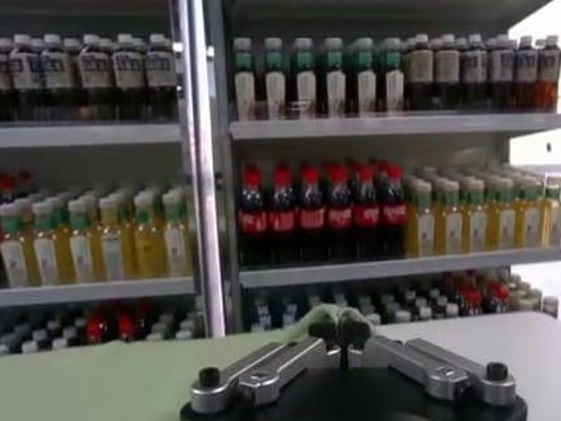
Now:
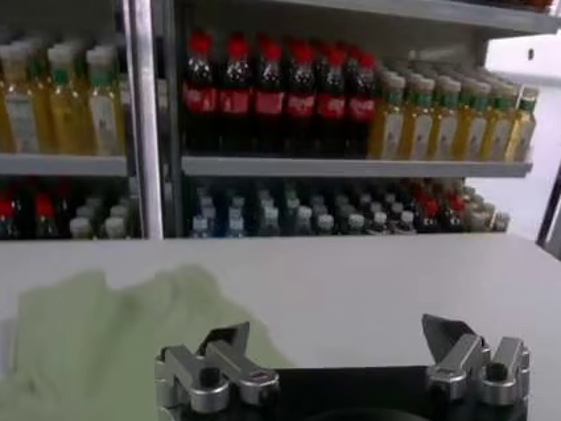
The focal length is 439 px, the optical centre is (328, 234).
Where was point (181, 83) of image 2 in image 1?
[237, 210]
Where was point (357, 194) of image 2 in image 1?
[402, 292]
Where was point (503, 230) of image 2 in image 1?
[554, 313]
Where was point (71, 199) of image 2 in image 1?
[148, 318]
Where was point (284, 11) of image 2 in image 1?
[321, 141]
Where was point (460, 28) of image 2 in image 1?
[480, 134]
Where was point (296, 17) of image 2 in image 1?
[332, 145]
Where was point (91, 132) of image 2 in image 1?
[165, 258]
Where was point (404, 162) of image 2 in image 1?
[441, 258]
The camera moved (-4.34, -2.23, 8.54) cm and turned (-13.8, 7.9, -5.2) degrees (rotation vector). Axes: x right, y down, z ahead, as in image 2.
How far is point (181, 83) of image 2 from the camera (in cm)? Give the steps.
In image 1: (237, 210)
Lens distortion: small
Without the rotation = (237, 210) rotated by (13.8, -7.9, 5.2) degrees = (173, 85)
Disparity in x = 173 − 181 = -8 px, too small to triangulate
Depth ≈ 89.2 cm
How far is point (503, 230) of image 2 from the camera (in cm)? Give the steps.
In image 1: (554, 313)
Lens distortion: small
Without the rotation = (554, 313) rotated by (13.8, -7.9, 5.2) degrees = (476, 221)
Disparity in x = 476 − 503 = -27 px
Pixels from centre = 476 − 328 = 148 px
Depth = (focal length × move right − pixels from centre × move ahead) / disparity = (439 × (-4.34) − 148 × 8.54) / (-27) = (-1905.26 − 1263.92) / (-27) = -3169.18 / (-27) = 117.4 cm
